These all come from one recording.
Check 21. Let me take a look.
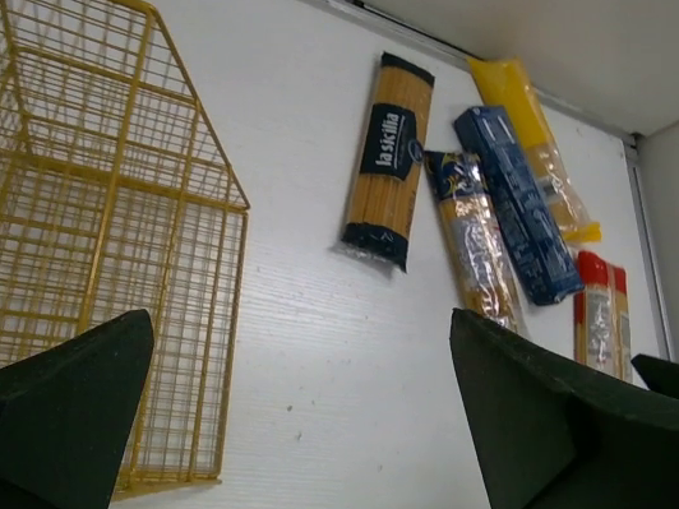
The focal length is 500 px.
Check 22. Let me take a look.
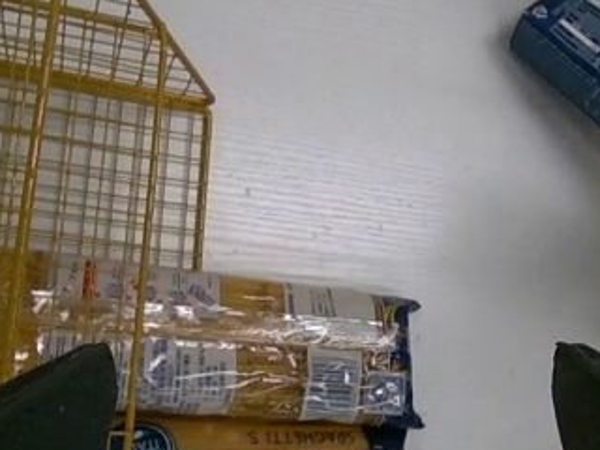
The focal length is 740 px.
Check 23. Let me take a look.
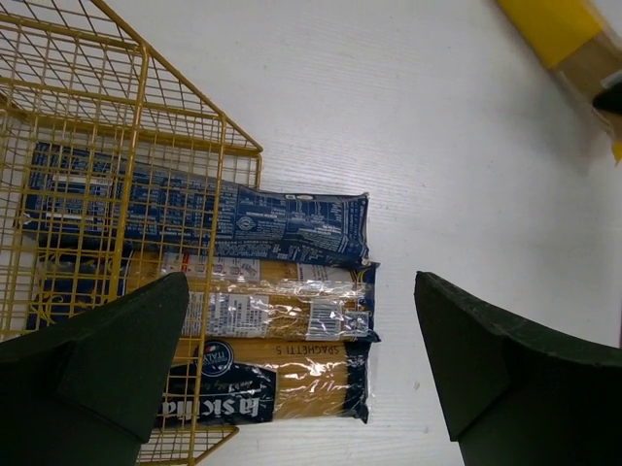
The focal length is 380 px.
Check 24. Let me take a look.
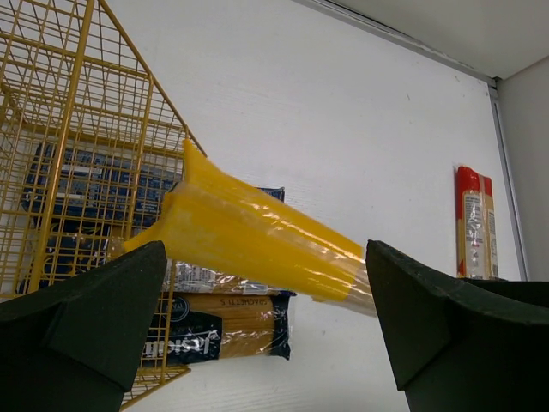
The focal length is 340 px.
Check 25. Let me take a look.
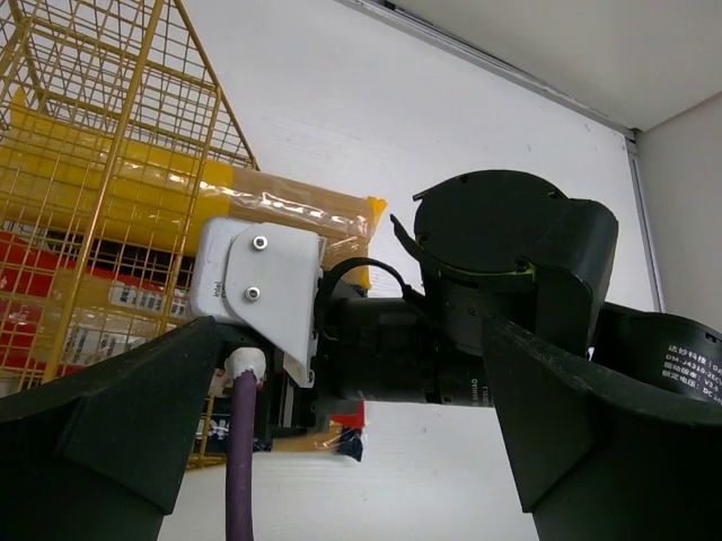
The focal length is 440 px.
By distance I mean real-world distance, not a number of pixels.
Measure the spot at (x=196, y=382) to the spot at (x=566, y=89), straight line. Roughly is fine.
That's roughly 84 cm.
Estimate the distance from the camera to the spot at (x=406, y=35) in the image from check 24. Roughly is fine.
69 cm.
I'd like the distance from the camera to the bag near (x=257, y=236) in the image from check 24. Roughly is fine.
Estimated at 21 cm.
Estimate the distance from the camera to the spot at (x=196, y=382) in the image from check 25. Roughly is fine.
Close to 13 cm.
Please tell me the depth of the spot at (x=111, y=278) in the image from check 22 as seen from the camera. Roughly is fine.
Looks like 35 cm.
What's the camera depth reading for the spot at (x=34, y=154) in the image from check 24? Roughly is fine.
Looks like 35 cm.
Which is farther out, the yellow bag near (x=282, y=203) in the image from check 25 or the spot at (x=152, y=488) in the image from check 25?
The yellow bag near (x=282, y=203) in the image from check 25 is farther.
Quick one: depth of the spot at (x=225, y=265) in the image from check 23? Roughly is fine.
The depth is 32 cm.
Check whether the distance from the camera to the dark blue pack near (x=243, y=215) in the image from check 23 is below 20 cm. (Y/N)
N
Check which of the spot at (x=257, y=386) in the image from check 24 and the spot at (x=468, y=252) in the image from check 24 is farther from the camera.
The spot at (x=468, y=252) in the image from check 24, it's more distant.
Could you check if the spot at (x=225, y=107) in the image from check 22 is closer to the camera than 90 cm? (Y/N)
Y
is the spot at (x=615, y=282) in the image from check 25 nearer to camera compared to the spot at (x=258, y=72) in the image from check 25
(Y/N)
N
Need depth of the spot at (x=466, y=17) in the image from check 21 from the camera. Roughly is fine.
70 cm from the camera.
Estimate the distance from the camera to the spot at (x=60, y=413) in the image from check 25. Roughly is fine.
I'd estimate 7 cm.
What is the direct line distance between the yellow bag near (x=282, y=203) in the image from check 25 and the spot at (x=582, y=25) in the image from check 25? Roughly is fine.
Looks like 58 cm.
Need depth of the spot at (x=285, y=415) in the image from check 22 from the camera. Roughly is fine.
Close to 36 cm.
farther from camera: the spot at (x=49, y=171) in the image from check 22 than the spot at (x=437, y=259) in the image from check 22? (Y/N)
N
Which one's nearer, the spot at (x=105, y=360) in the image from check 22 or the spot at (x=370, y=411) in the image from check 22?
The closer one is the spot at (x=105, y=360) in the image from check 22.
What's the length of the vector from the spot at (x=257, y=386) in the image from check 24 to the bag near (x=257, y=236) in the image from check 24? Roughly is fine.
About 28 cm, straight-line.
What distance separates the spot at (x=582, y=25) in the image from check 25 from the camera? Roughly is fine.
Roughly 65 cm from the viewpoint.
